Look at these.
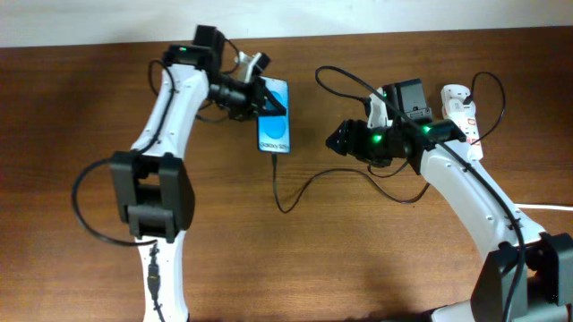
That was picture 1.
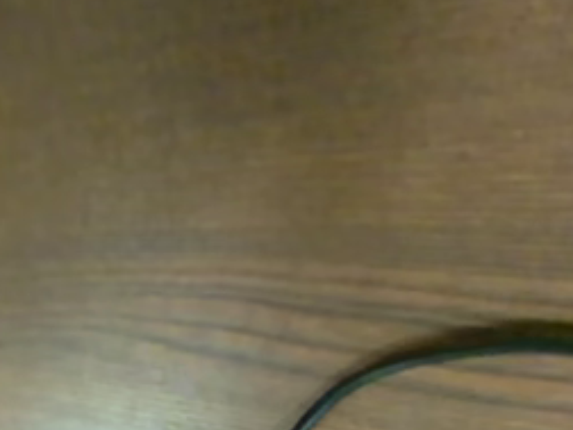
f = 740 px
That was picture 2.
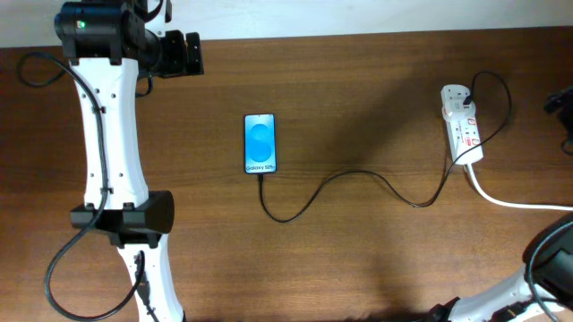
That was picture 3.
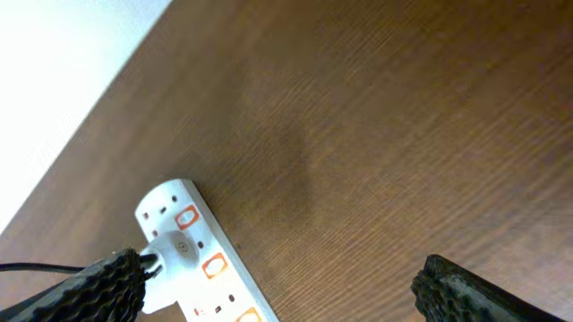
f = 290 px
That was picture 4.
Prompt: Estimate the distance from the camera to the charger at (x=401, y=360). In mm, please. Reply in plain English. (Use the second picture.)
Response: About 227 mm.

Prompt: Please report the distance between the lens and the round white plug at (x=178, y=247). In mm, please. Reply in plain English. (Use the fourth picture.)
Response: Approximately 246 mm.

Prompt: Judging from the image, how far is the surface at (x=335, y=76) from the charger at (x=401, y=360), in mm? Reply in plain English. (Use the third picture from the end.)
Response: I get 90 mm.

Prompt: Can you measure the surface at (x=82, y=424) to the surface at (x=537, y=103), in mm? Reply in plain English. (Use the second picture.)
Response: Around 217 mm.

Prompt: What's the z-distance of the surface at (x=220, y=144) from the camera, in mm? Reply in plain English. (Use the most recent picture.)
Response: Somewhere near 311 mm.

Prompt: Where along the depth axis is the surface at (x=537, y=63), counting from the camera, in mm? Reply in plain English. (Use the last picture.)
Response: I'd estimate 204 mm.

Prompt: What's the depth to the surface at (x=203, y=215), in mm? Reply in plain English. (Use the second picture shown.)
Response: About 263 mm from the camera.

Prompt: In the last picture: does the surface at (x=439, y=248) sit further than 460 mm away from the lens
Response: No.

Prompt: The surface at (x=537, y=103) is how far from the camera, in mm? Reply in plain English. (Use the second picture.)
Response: Roughly 204 mm from the viewpoint.

